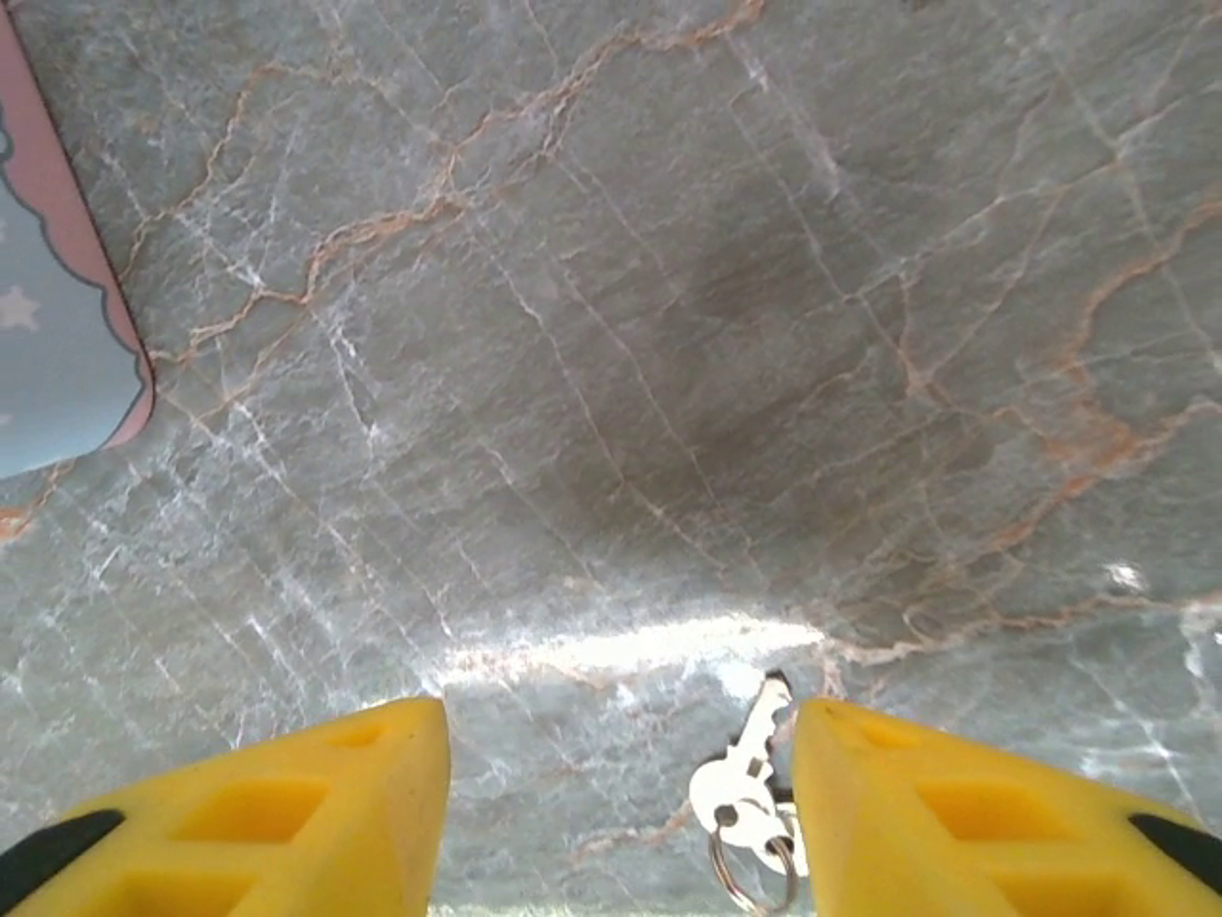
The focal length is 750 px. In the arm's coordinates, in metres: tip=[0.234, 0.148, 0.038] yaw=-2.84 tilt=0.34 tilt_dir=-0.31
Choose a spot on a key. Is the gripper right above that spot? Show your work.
Key: at (736, 780)
Going straight down, the gripper lands at: (667, 633)
Gap right in the image ≈ 0.012 m
Gap up in the image ≈ -0.025 m
Image right, in the arm's axes = (cos(yaw), sin(yaw)) = (cos(-2.84), sin(-2.84)) = (-0.955, -0.297)
Image up, in the arm's axes = (-sin(yaw), cos(yaw)) = (0.297, -0.955)
Move = gap right × image right + gap up × image up = 0.012 × (-0.955, -0.297) + (-0.025) × (0.297, -0.955) = (-0.019, 0.020) m
Goal = tip + move = (0.234, 0.148) + (-0.019, 0.020) = (0.215, 0.168) m
Length of the move = √((-0.019)² + 0.020²) = 0.028 m
Lined up (within 0.02 m)? 0.028 ≥ 0.02, so no
